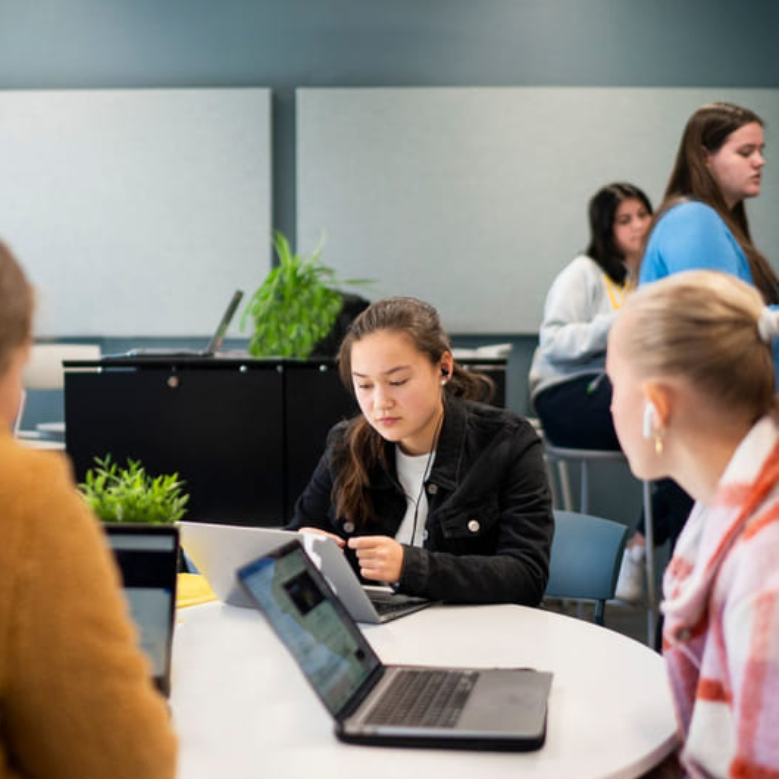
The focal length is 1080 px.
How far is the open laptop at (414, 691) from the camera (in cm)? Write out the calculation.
Opposite edges: (237, 575), (546, 739)
Physical size ≈ 41.4 cm
Apparent size = √((546 - 237)² + (739 - 575)²) = 350 px
Depth = focal length · physical size / apparent size = 1080 · 41.4 / 350 = 127.7 cm
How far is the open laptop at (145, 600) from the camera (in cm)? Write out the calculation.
Opposite edges: (114, 524), (168, 697)
Physical size ≈ 21.3 cm
Apparent size = √((168 - 114)² + (697 - 524)²) = 181 px
Depth = focal length · physical size / apparent size = 1080 · 21.3 / 181 = 127.1 cm
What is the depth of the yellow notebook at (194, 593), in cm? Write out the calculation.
Opposite edges: (176, 597), (216, 598)
Physical size ≈ 7.2 cm
Apparent size = √((216 - 176)² + (598 - 597)²) = 40 px
Depth = focal length · physical size / apparent size = 1080 · 7.2 / 40 = 194.4 cm
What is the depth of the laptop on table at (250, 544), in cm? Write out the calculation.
Opposite edges: (193, 568), (423, 600)
Physical size ≈ 35.5 cm
Apparent size = √((423 - 193)² + (600 - 568)²) = 232 px
Depth = focal length · physical size / apparent size = 1080 · 35.5 / 232 = 165.3 cm
